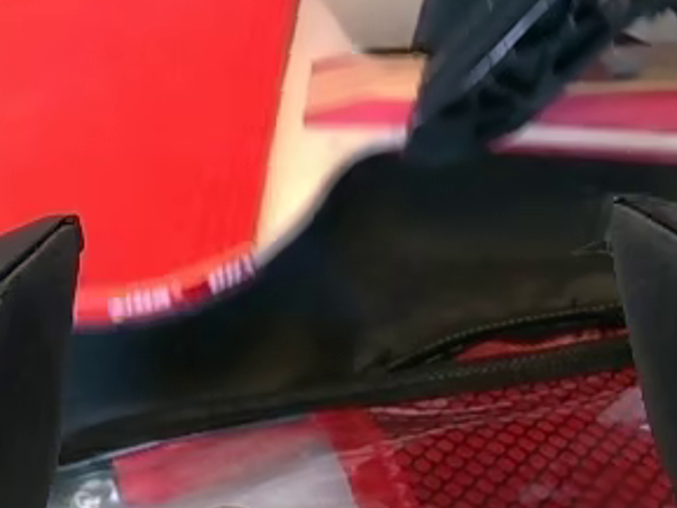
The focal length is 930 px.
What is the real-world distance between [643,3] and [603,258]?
0.071m

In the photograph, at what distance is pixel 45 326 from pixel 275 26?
18.7 cm

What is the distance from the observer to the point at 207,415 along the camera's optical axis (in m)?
0.227

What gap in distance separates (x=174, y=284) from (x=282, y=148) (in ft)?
0.170

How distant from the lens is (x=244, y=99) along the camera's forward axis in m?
0.259

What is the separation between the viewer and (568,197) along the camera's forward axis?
0.260 m

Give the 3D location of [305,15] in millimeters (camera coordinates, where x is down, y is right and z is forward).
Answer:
(-73, -10, 281)

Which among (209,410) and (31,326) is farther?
(209,410)

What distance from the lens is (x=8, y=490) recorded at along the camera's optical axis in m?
0.092

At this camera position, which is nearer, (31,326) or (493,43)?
(31,326)

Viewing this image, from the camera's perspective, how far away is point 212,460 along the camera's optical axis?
22.8cm

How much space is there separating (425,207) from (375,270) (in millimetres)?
24

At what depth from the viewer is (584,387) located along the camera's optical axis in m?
0.224

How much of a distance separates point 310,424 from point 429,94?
0.088 m

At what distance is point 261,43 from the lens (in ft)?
0.898

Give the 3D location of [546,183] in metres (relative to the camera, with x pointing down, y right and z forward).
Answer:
(-0.020, 0.058, 0.264)

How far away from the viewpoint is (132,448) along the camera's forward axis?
0.733ft

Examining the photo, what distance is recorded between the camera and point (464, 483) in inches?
8.47

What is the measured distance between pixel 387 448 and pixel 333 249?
65 millimetres

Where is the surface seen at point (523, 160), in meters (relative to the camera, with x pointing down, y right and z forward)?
(-0.027, 0.053, 0.270)
